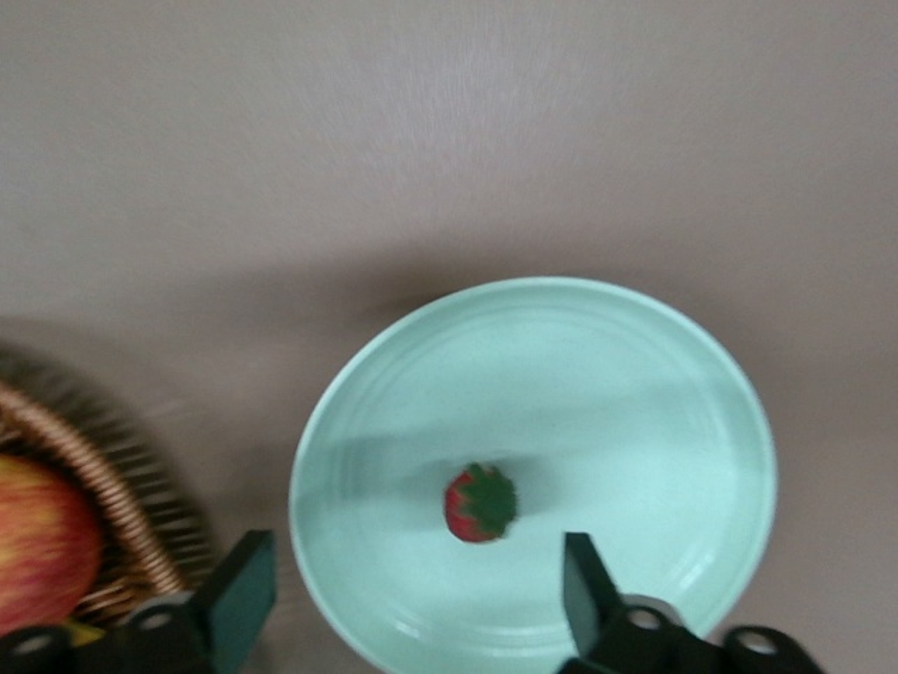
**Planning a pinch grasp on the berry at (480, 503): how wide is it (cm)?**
3.3

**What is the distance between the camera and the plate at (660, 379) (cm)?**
22.5

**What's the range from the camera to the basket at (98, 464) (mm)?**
199

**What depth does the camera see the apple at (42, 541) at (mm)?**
186

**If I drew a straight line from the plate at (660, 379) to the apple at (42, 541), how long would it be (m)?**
0.237

